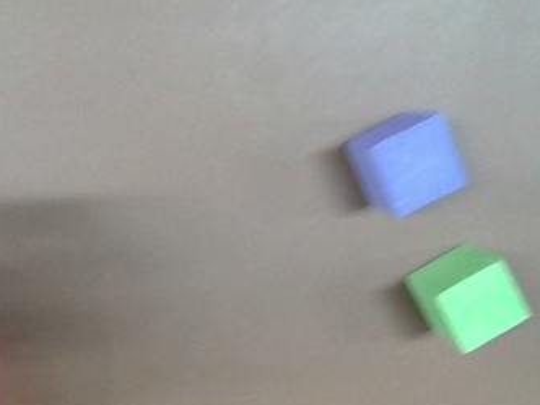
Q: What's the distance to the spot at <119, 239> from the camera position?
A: 50.9 centimeters from the camera.
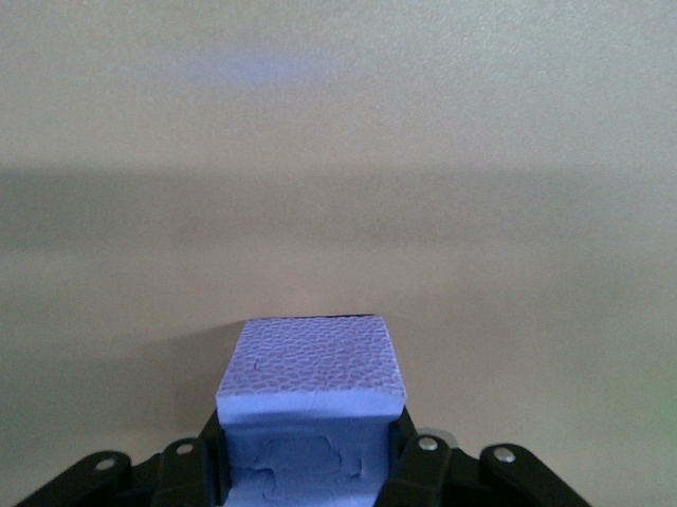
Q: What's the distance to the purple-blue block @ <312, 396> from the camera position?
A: 12.1 centimeters from the camera.
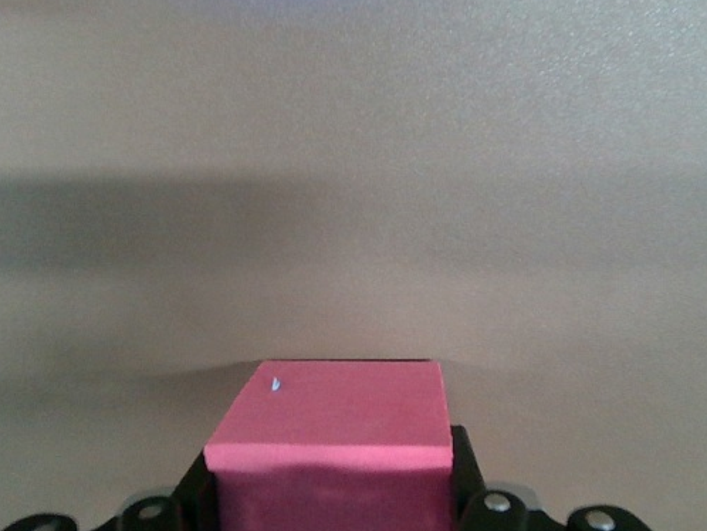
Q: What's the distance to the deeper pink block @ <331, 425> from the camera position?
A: 13.7 centimeters from the camera.
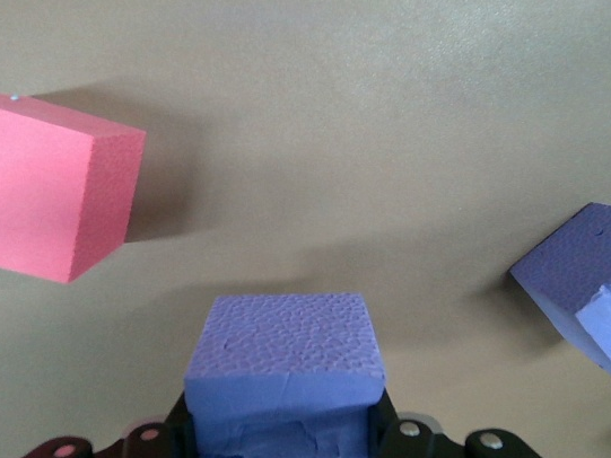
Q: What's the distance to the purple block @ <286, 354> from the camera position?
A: 13.0 centimeters from the camera.
